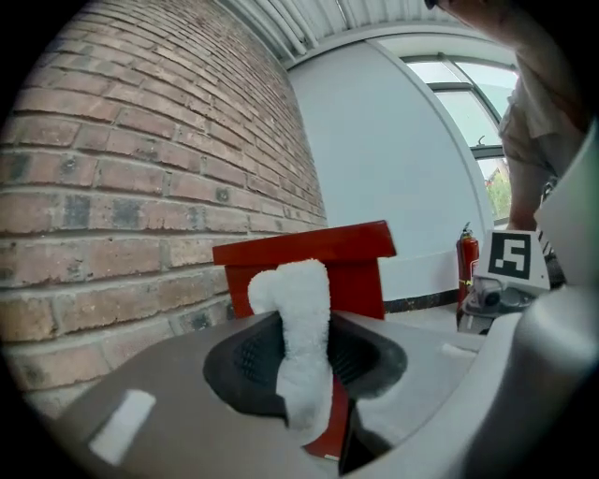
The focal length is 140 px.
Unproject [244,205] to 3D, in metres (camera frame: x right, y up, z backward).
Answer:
(-0.145, 0.092, -0.340)

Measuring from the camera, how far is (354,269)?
0.102 metres

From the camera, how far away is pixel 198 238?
0.735ft

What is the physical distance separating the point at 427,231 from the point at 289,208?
0.865 meters

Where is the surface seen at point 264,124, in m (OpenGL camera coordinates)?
(-0.154, 0.485, -0.479)

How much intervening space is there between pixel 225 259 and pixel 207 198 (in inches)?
6.94

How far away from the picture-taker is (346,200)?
0.941m

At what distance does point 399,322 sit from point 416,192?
0.817 meters

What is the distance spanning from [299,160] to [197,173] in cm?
63.4

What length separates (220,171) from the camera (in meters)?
0.282

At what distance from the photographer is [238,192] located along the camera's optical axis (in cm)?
32.5

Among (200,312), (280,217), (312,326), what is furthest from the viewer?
(280,217)

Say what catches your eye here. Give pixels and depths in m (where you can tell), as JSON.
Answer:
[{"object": "small fire extinguisher", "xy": [466, 272]}, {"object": "white cloth", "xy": [300, 346], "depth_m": 0.083}]

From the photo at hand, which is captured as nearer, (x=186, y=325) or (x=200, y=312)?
(x=186, y=325)

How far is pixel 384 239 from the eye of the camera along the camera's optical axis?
81mm

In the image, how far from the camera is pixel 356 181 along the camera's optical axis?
907 millimetres

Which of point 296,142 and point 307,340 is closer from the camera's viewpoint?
point 307,340

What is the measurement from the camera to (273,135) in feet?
1.748
